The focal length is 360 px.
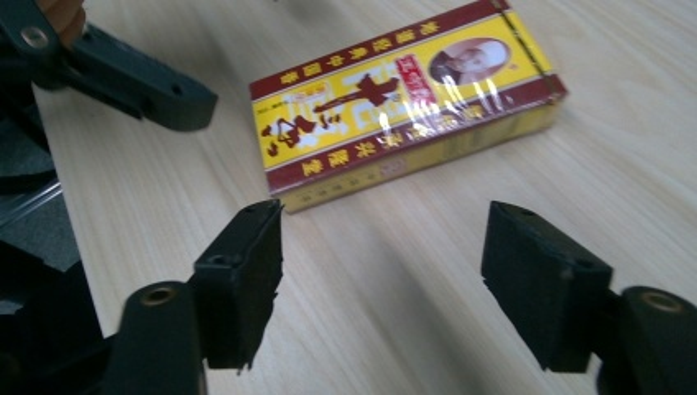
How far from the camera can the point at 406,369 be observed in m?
0.130

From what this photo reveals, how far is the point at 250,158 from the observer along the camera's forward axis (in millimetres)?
179

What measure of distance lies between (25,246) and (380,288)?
1.286 meters

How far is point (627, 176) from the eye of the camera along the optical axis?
140 mm

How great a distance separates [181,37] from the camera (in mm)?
225

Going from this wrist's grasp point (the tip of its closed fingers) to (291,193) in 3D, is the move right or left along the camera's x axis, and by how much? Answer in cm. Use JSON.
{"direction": "left", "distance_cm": 3.1}

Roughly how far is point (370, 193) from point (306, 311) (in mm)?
57

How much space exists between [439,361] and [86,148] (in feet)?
0.710

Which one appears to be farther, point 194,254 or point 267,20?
point 267,20

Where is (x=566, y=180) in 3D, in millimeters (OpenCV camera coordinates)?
(88, -7, 144)

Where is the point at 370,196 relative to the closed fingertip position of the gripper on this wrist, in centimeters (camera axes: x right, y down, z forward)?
(0.1, -0.7, 4.7)

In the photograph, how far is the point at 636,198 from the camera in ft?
0.446

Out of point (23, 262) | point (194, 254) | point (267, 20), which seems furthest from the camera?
point (23, 262)

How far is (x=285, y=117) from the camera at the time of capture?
152mm

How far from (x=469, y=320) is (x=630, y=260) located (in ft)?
0.203

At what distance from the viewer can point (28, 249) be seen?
1.012 m

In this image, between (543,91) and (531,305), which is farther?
(543,91)

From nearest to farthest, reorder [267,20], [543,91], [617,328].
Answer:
[617,328]
[543,91]
[267,20]

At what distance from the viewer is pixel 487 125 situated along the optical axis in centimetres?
13.6

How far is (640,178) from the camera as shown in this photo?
13.8cm

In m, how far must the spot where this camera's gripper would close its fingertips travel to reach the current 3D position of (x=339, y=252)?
0.045

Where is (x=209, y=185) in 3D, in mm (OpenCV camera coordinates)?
(-69, -6, 178)

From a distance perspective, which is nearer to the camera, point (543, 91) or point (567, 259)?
point (567, 259)

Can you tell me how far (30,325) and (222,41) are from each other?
0.862 ft

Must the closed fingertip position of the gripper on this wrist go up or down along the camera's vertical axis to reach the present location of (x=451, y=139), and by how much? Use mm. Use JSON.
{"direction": "up", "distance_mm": 29}

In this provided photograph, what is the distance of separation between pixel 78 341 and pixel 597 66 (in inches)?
14.53

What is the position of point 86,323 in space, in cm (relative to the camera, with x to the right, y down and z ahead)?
(-19.9, 9.6, 27.0)
